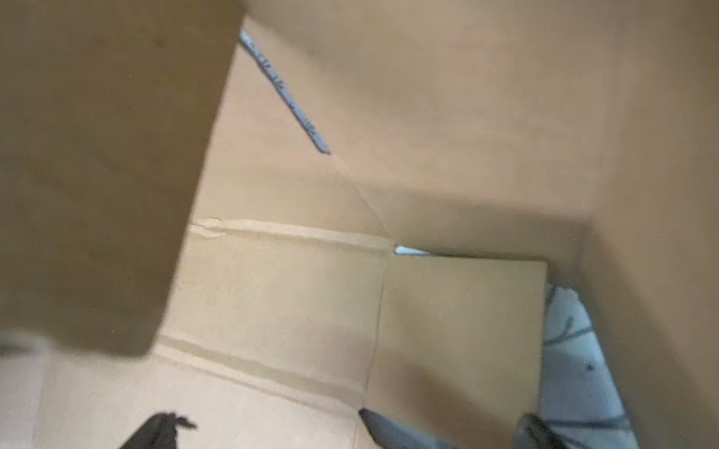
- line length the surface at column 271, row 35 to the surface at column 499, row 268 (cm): 9.1
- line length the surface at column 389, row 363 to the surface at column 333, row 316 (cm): 2.3
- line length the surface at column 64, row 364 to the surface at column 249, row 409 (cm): 9.7
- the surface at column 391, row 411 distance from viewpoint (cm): 14.3
